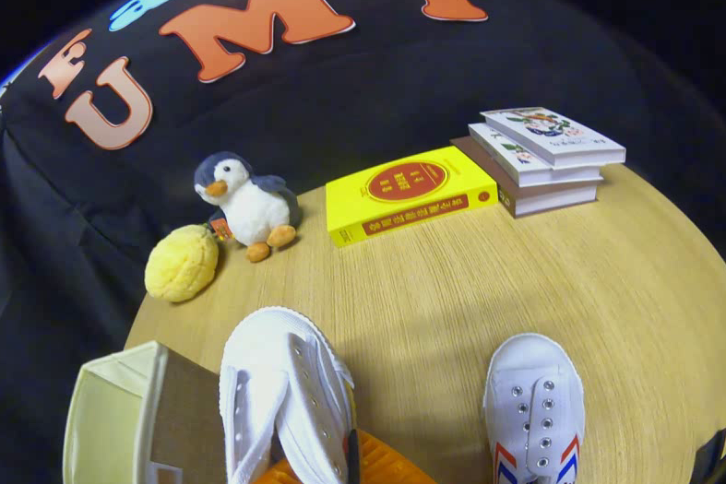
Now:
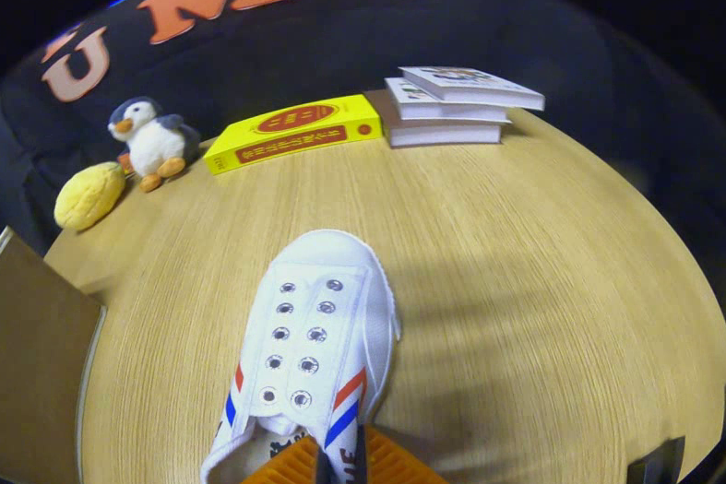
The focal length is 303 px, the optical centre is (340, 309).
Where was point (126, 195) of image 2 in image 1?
[225, 264]
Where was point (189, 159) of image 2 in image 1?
[295, 224]
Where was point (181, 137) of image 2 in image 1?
[284, 202]
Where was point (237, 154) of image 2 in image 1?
[364, 226]
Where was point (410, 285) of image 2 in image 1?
[578, 362]
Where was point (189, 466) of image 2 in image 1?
out of view
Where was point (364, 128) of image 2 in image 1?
[484, 195]
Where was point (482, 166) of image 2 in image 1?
[593, 233]
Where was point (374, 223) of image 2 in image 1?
[537, 306]
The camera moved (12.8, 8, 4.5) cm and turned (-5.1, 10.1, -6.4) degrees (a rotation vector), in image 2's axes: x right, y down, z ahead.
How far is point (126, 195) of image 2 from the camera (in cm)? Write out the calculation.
Match in image 1: (225, 264)
Lens distortion: too large to triangulate
Depth by eye ≈ 45.0 cm
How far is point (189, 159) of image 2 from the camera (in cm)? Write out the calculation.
Match in image 1: (295, 224)
Lens distortion: too large to triangulate
Depth by eye ≈ 43.5 cm
